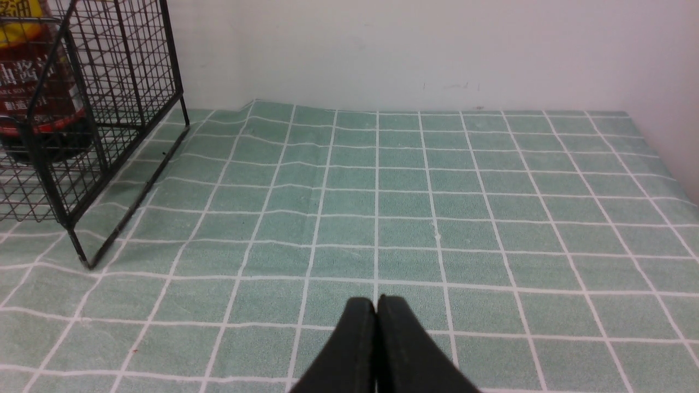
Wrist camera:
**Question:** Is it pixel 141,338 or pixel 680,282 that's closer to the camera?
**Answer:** Pixel 141,338

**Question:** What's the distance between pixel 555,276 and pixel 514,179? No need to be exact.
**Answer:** 13 centimetres

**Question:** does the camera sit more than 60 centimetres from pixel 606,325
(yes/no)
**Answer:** No

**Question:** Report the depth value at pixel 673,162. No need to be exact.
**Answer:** 62 centimetres

